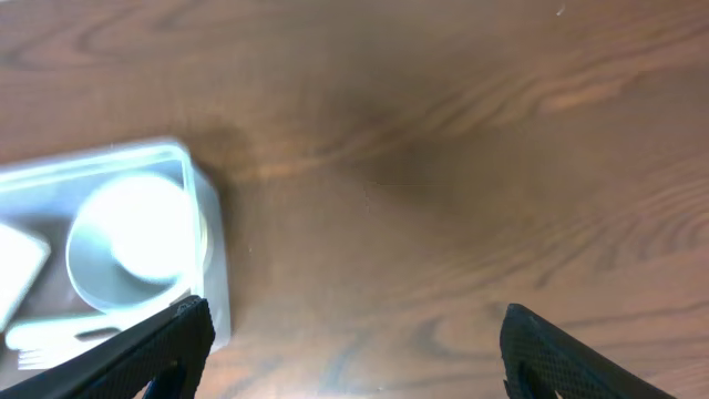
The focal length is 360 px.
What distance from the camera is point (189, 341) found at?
0.085 metres

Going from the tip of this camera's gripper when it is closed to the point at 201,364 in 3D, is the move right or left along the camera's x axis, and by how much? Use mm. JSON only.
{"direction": "left", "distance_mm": 38}

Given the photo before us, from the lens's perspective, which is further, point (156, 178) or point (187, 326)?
point (156, 178)

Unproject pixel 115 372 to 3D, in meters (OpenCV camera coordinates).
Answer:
(-0.040, 0.030, 0.060)

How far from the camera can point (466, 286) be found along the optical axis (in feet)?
1.168

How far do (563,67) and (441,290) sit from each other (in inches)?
11.72

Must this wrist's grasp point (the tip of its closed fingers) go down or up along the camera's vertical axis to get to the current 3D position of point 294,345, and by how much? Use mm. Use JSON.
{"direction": "down", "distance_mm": 108}

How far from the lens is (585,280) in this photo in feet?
1.155

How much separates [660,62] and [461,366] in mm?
412

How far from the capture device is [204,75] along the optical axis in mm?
434

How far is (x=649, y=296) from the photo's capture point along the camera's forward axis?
345mm

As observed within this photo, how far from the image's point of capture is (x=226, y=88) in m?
0.428

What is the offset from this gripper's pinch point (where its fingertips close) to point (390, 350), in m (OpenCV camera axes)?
(0.038, 0.111, 0.249)

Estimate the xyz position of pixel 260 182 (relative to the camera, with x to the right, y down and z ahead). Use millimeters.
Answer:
(-99, -17, 396)

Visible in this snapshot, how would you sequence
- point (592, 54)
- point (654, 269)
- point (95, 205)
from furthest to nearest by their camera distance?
1. point (592, 54)
2. point (654, 269)
3. point (95, 205)

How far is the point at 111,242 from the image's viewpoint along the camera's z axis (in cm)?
34.7

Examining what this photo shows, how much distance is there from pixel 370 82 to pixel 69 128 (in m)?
0.362

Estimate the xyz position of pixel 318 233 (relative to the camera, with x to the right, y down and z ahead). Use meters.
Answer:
(-0.034, 0.037, 0.377)

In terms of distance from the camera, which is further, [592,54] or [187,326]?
[592,54]

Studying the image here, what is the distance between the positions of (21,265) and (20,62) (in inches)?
11.00

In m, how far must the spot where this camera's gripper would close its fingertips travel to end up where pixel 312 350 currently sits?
0.279

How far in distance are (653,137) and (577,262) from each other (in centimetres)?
16.8

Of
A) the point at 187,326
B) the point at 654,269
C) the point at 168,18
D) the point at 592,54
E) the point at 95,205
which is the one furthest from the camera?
the point at 168,18

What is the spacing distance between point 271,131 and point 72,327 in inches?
11.18

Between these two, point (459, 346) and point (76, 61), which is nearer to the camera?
point (459, 346)

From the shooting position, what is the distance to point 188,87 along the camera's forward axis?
43.1 centimetres

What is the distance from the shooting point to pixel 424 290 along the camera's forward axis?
0.357m
